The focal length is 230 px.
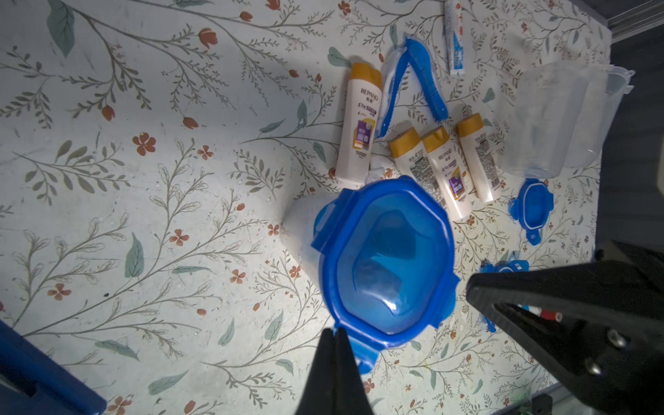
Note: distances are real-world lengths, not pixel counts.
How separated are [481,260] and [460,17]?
0.326 metres

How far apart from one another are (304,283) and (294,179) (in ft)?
0.353

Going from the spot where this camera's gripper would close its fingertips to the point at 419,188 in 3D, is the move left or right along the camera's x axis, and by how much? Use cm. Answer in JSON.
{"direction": "right", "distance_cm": 4.5}

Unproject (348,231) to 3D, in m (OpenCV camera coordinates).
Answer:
(0.008, 0.010, 0.109)

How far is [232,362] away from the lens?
9.06 inches

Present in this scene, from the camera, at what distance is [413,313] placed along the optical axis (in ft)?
0.407

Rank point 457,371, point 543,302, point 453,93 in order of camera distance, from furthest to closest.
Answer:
point 457,371 → point 453,93 → point 543,302

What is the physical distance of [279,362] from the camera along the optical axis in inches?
9.79

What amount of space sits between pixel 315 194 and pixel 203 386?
0.205m

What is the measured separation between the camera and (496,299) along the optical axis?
0.428 feet

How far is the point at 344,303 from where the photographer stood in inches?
4.31

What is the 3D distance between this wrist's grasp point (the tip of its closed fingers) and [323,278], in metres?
0.024

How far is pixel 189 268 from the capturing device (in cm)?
21.2

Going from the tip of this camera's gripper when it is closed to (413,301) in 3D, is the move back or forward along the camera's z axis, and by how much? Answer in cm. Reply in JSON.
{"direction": "forward", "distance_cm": 2.9}

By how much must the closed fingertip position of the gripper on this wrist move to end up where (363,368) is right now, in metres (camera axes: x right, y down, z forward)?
(0.017, 0.029, 0.027)

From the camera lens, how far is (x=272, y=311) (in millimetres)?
243

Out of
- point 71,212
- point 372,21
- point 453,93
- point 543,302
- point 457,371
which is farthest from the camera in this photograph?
point 457,371

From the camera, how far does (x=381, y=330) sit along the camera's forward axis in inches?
4.60

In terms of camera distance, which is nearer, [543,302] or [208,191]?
[543,302]

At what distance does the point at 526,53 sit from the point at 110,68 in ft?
1.844

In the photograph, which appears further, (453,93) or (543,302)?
(453,93)

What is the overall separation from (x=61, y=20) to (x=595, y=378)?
39.3 cm

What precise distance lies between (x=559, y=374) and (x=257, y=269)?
228 millimetres

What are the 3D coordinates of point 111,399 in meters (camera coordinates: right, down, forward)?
(-0.184, 0.151, 0.194)

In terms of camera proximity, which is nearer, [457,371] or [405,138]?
[405,138]

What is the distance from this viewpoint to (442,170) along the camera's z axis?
0.298m

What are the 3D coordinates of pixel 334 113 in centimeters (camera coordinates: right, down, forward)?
(0.4, -9.8, 26.0)
